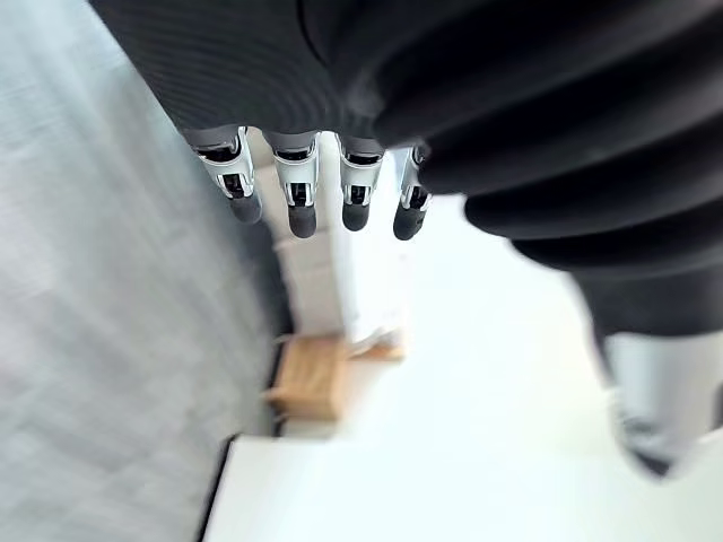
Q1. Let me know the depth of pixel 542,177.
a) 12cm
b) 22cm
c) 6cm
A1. c) 6cm

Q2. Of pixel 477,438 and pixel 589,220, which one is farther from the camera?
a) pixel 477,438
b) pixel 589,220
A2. a) pixel 477,438

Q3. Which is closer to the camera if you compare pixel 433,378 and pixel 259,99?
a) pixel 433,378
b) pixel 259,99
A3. b) pixel 259,99

